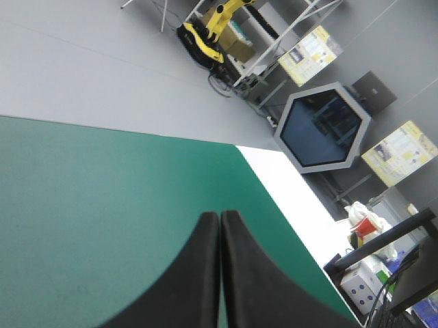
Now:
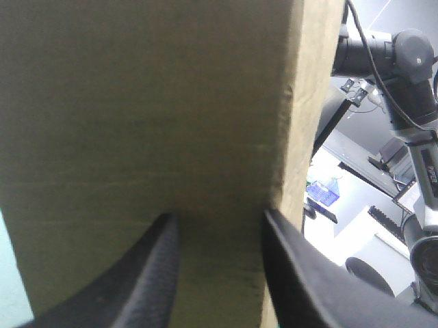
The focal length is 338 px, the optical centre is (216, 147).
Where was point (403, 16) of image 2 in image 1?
out of view
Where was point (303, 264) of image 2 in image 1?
on the gripper
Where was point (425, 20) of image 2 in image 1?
out of view
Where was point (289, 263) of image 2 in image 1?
on the gripper
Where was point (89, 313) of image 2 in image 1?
on the gripper
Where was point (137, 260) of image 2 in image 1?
on the gripper
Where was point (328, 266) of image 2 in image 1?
on the gripper
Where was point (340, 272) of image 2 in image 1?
on the gripper
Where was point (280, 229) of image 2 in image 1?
on the gripper
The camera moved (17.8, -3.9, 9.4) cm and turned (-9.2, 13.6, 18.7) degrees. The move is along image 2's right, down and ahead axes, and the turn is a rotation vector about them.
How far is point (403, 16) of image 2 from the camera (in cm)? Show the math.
Same point in image 1: out of view, so can't triangulate
Depth ≈ 212.1 cm
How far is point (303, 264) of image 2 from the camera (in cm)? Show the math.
Same point in image 1: it moves with the camera, so can't triangulate
Depth ≈ 8.1 cm
